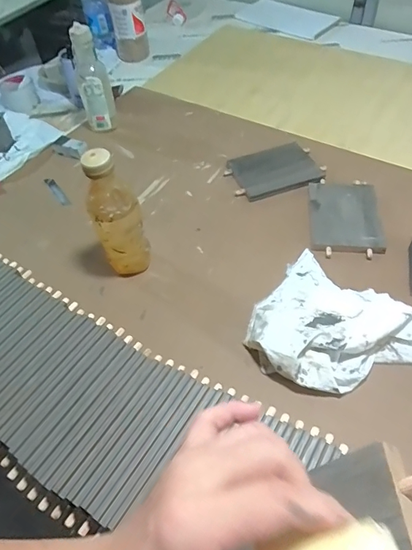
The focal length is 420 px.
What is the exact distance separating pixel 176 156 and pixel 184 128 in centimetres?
10.3

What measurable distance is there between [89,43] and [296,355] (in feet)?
2.326

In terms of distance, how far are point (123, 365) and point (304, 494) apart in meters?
0.296

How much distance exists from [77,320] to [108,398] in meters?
0.109

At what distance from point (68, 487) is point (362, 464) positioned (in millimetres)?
263

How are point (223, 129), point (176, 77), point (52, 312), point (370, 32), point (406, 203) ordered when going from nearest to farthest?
point (52, 312)
point (406, 203)
point (223, 129)
point (176, 77)
point (370, 32)

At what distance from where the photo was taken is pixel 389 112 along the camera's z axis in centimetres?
97.4

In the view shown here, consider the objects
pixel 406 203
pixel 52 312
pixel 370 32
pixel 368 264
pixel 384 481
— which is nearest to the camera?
pixel 384 481

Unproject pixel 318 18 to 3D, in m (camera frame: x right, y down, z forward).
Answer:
(0.339, -0.772, 1.280)

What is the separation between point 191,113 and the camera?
96.9 centimetres

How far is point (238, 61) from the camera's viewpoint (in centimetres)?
111.4

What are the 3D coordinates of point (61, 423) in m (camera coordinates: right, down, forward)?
(-0.144, 0.148, 0.423)

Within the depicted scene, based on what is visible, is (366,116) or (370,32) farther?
(370,32)

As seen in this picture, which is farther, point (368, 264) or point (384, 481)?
point (368, 264)

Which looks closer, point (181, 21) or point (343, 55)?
point (343, 55)

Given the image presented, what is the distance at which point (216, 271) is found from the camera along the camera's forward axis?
680mm

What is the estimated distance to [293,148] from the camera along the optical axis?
854mm

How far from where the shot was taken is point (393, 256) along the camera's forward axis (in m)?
0.684

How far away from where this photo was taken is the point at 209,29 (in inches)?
49.81

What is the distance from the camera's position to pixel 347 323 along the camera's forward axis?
0.562 metres

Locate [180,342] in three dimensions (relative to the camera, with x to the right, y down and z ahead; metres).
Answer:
(-0.036, 0.095, 0.598)

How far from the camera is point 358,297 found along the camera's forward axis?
1.993 feet

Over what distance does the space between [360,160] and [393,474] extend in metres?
0.699
